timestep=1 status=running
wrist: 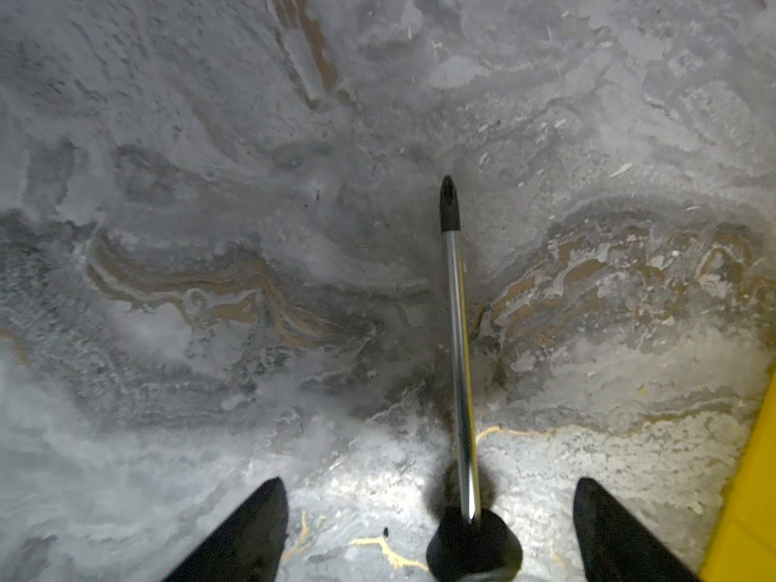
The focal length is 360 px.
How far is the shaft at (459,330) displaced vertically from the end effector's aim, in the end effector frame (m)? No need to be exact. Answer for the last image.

up 0.03 metres

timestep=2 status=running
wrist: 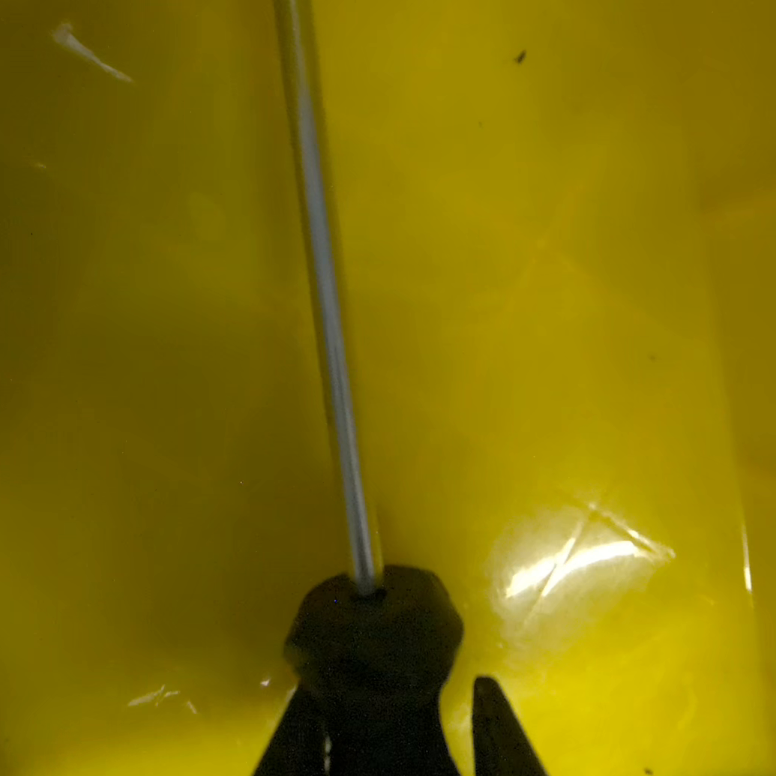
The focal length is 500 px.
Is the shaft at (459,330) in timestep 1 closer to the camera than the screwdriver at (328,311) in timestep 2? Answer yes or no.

no

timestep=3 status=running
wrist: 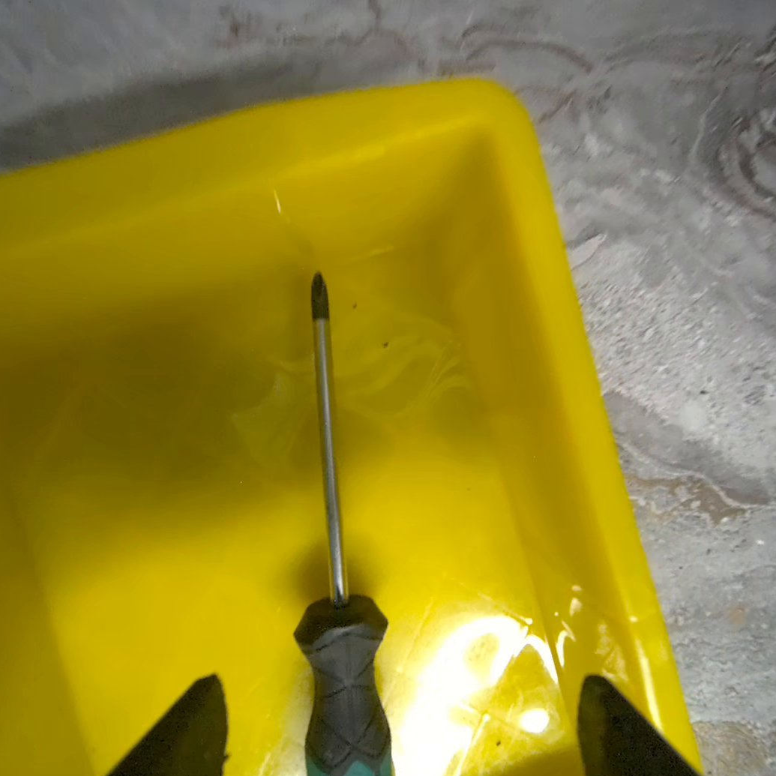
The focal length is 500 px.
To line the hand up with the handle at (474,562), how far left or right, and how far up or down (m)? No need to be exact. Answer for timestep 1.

right 0.01 metres, down 0.02 metres

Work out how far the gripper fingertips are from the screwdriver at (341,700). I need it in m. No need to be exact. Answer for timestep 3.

about 0.07 metres

